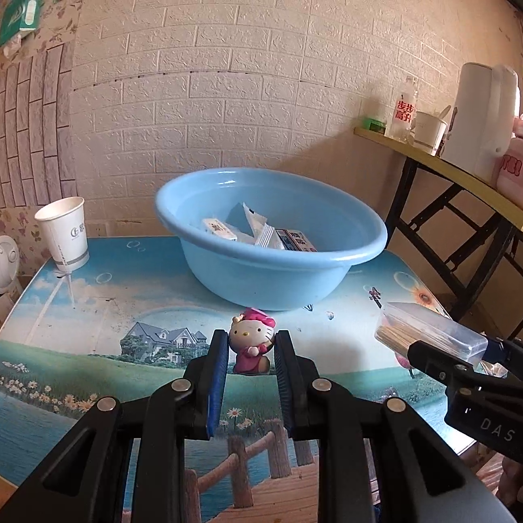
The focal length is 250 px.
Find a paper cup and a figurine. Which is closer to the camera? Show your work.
Paper cup: pixel (60, 219), depth ≈ 22.3 cm
Figurine: pixel (253, 329), depth ≈ 11.5 cm
Depths: 11.5 < 22.3
Closer: figurine
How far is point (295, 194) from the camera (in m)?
0.36
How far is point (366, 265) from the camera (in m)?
0.36
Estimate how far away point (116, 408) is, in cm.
6.3
